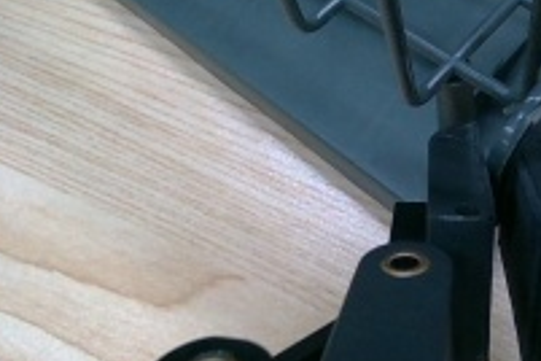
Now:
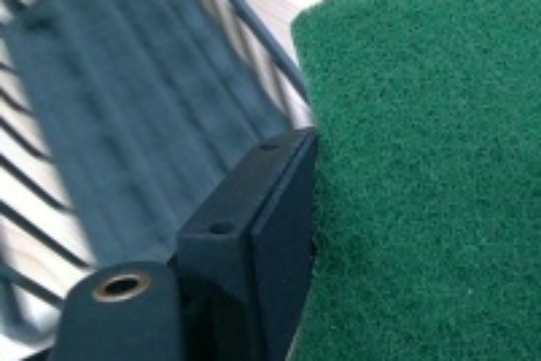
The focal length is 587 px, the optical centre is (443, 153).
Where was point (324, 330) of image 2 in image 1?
moved
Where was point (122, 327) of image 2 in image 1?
on the gripper
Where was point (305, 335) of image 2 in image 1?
moved
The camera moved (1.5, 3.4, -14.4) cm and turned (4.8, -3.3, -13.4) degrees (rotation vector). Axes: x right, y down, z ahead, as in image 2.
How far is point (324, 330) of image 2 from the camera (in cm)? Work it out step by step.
In image 1: it moved, so can't triangulate
Depth by eye: about 8.5 cm
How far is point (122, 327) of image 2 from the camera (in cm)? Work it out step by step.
In image 1: it moves with the camera, so can't triangulate
Depth by eye: about 5.9 cm
